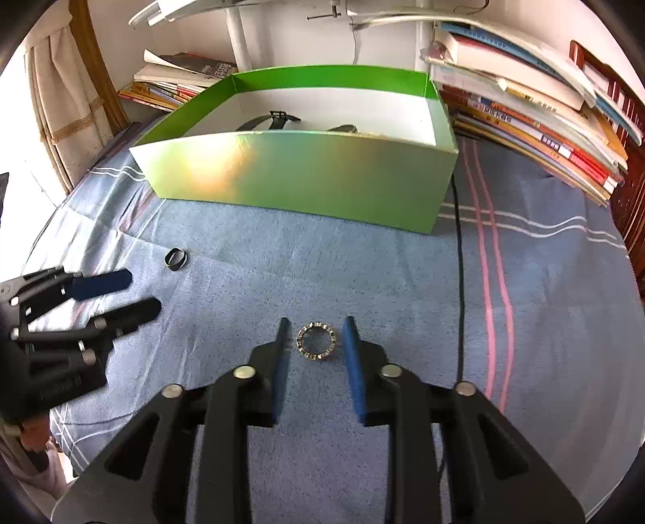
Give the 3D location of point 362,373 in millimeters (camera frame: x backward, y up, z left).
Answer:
(-79, -38, -15)

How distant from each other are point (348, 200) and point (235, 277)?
9.5 centimetres

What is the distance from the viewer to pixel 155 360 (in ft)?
0.443

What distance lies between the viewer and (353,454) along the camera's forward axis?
0.329 feet

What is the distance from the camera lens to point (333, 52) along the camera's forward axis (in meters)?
0.367

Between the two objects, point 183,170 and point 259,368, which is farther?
point 183,170

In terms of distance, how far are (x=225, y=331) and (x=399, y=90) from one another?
1.040 ft

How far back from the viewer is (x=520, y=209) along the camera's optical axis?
17.5 centimetres

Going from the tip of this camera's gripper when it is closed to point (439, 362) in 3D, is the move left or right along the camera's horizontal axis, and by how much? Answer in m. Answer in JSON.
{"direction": "right", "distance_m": 0.068}

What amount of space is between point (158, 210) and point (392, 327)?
0.820 ft

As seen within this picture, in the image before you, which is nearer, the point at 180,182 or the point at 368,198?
the point at 368,198

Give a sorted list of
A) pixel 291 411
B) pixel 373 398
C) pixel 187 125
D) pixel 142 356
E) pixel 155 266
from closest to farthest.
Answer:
pixel 373 398 → pixel 291 411 → pixel 142 356 → pixel 155 266 → pixel 187 125

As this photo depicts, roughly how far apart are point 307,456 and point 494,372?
0.117 metres

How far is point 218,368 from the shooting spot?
132 millimetres

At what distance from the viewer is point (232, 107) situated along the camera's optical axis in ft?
0.971

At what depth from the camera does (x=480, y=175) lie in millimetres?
203

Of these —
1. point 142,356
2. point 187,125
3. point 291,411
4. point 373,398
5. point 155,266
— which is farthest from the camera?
point 187,125

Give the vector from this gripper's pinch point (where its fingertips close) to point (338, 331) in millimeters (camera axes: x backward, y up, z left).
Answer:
(-11, -4, -10)

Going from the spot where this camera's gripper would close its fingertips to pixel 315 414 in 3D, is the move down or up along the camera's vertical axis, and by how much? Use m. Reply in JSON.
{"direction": "down", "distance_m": 0.045}

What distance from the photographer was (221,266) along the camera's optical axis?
17.4 centimetres

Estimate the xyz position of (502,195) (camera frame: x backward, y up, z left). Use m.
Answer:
(-0.186, 0.065, -0.177)

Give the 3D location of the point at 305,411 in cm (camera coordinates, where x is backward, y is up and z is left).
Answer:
(-11.6, -8.0, 0.7)

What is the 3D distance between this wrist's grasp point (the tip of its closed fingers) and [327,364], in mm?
21

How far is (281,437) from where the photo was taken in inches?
4.26

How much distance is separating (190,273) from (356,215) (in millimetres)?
134

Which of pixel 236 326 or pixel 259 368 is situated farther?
pixel 236 326

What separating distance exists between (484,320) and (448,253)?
5.5 centimetres
